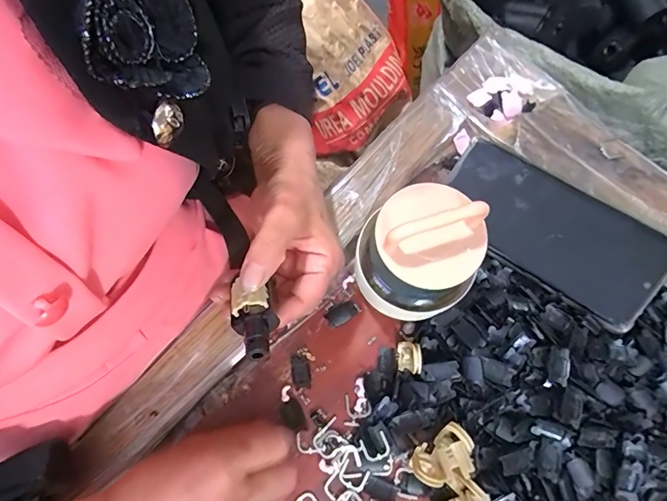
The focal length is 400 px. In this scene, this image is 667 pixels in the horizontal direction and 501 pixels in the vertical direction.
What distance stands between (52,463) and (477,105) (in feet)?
1.328

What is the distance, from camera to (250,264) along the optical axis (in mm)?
223

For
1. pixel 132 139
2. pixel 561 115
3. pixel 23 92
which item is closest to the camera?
pixel 23 92

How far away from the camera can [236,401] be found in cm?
29.7

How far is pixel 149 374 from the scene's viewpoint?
0.954ft

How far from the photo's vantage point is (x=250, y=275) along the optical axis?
8.79 inches

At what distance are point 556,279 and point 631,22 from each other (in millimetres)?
338

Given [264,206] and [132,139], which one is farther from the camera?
[264,206]

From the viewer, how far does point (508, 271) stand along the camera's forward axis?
30.8 cm

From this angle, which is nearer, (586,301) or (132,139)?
(132,139)

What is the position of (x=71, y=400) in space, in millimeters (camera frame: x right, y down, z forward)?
(-171, 98, 260)

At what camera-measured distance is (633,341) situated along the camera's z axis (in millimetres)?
281

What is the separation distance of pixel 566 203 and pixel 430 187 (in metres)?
0.134

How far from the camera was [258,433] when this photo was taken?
0.245 metres

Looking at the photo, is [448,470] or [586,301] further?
[586,301]

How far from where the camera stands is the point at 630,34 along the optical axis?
0.419m

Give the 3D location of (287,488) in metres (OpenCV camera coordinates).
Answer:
(-0.029, 0.151, 0.252)

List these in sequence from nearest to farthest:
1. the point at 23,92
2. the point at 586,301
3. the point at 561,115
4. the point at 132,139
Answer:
1. the point at 23,92
2. the point at 132,139
3. the point at 586,301
4. the point at 561,115

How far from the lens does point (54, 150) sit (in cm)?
14.7

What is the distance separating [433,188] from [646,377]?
20.8 centimetres

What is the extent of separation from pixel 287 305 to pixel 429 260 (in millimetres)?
92

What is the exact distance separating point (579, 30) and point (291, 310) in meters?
0.447

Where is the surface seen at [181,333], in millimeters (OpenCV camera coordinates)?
(-113, 62, 296)
